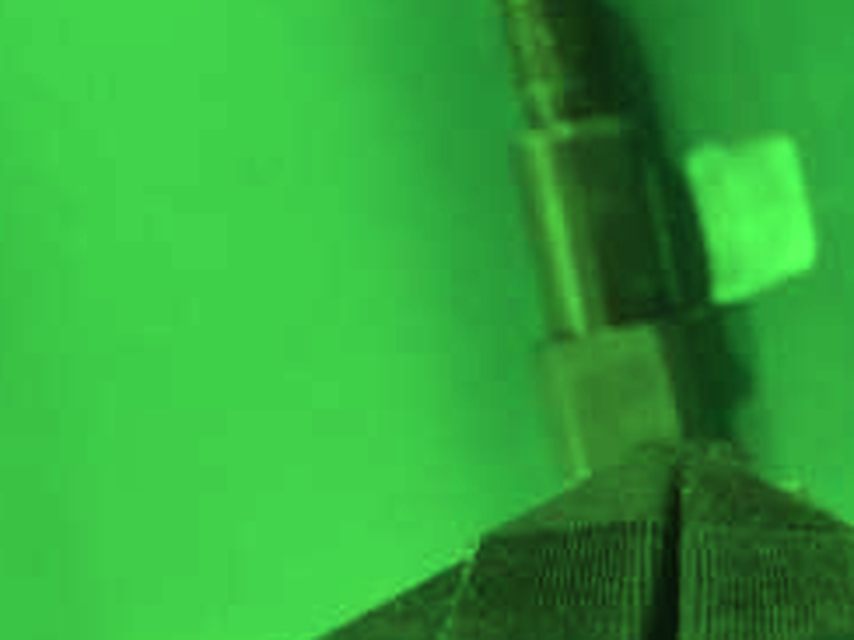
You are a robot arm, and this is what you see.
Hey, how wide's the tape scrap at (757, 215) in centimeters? 1.2 centimetres
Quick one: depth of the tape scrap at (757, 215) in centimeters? 24.8 centimetres
